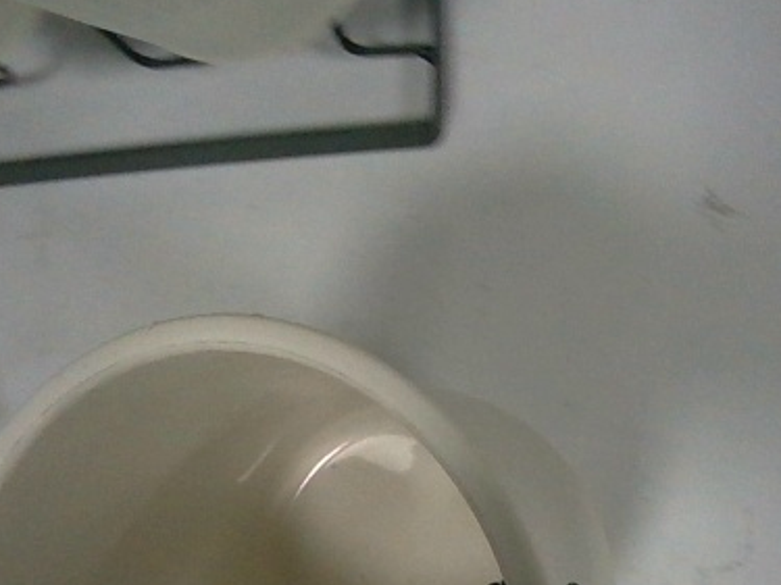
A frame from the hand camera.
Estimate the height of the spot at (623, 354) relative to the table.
0.000m
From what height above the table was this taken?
0.228m
